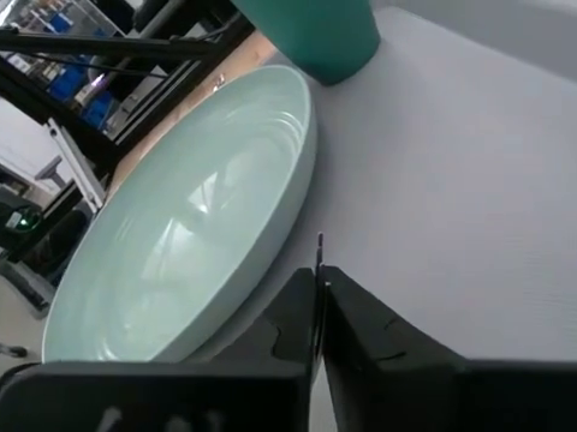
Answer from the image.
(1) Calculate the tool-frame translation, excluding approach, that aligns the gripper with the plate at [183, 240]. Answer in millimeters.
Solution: 82 millimeters to the left, then 62 millimeters down
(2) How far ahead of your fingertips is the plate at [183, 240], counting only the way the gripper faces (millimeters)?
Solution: 173 millimeters
